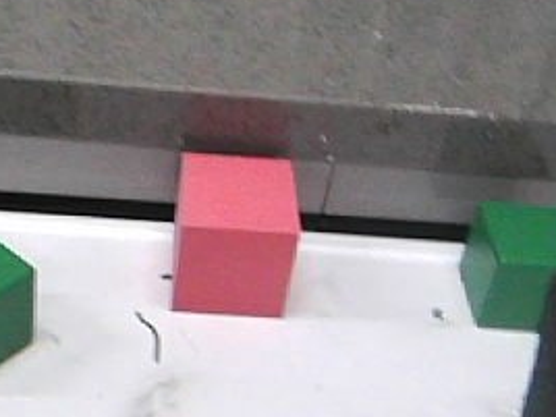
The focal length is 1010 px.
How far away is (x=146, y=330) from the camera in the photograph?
519 millimetres

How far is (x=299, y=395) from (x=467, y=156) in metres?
0.161

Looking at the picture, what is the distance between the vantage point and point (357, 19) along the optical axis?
612 millimetres

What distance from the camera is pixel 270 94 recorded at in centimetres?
53.3

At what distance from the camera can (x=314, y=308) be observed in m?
0.549

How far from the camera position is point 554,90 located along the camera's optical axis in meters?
0.576

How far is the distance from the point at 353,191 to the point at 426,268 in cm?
5.8

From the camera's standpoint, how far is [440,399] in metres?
0.515

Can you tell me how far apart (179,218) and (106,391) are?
8.9 cm

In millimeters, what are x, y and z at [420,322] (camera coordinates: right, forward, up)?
(74, 553, -59)

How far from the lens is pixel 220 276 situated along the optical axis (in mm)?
517

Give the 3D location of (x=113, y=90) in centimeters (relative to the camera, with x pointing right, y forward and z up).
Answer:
(-8.6, 52.4, 6.1)

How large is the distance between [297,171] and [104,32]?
133mm

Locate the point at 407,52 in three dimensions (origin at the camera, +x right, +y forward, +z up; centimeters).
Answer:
(7.5, 58.7, 9.0)

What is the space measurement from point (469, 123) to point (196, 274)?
166 mm

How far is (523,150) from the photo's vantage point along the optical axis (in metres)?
0.564

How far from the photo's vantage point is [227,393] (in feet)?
1.634
